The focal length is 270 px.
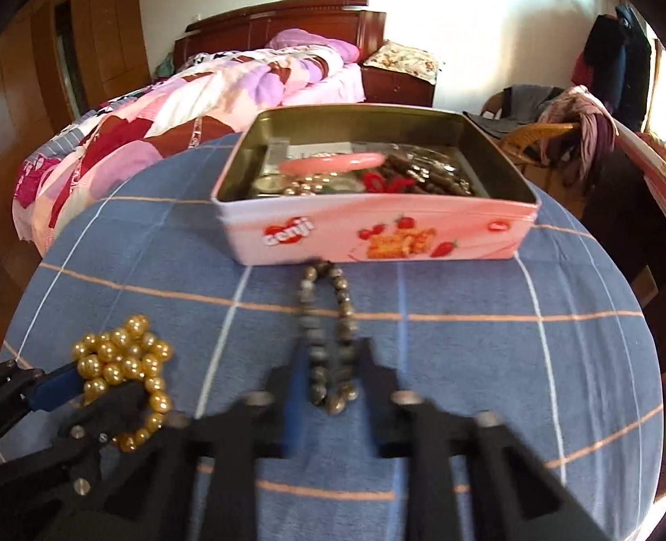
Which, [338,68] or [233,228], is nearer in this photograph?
[233,228]

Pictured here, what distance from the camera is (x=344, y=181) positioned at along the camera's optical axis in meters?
0.173

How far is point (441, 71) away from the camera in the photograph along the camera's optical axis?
5.405 ft

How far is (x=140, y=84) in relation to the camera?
205.4 centimetres

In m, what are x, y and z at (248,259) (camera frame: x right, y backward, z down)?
(-0.050, -0.156, -0.007)

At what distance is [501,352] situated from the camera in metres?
0.122

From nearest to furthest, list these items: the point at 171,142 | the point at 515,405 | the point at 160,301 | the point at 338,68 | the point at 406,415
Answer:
the point at 406,415
the point at 515,405
the point at 160,301
the point at 171,142
the point at 338,68

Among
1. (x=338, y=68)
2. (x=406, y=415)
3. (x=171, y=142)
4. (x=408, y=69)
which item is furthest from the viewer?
(x=408, y=69)

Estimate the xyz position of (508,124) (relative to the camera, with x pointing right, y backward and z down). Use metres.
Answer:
(0.813, -0.934, -0.678)

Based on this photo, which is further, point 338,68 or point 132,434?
point 338,68

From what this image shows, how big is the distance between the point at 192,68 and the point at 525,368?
1531 millimetres

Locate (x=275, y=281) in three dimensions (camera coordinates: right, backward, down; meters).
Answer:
(-0.033, -0.154, 0.006)

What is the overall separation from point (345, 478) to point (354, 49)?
2112mm

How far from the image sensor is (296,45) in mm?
1370

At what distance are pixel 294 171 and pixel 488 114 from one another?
1.399 m

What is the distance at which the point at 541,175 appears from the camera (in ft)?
3.088

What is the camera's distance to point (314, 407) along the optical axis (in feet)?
0.358

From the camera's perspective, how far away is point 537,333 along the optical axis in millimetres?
127

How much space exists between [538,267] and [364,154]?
0.485ft

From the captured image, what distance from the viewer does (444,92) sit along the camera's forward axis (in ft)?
5.800

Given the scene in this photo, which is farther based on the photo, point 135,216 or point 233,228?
point 135,216

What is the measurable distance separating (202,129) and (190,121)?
2.03 inches

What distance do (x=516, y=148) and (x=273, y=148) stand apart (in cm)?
97.7
